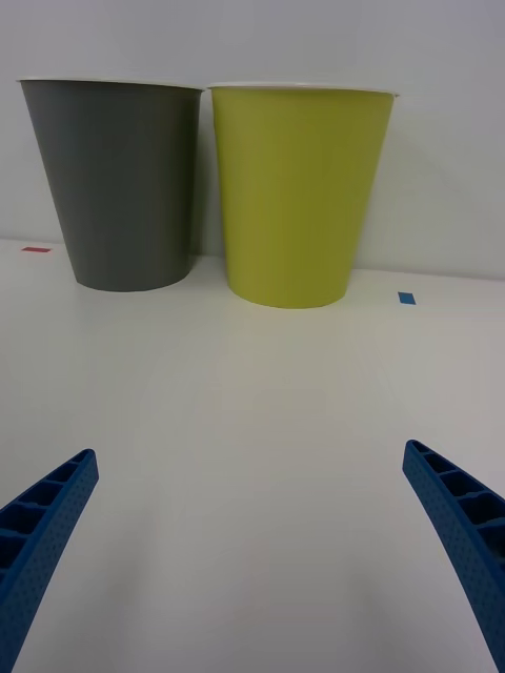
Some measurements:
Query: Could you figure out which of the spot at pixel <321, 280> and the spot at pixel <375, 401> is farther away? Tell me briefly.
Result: The spot at pixel <321, 280> sits farther back.
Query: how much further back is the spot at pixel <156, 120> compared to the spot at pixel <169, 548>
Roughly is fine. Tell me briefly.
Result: It's 212mm deeper.
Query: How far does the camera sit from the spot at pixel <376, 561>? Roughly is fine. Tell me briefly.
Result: It's roughly 216mm from the lens.
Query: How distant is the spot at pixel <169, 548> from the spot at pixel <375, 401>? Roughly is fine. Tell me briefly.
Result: Roughly 198mm in a straight line.
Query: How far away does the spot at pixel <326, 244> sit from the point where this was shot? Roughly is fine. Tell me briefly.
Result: Around 461mm.
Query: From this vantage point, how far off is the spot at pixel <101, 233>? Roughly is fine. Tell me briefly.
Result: The spot at pixel <101, 233> sits about 481mm away.
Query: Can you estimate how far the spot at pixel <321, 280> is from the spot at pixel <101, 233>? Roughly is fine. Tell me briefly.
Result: Estimated: 263mm.
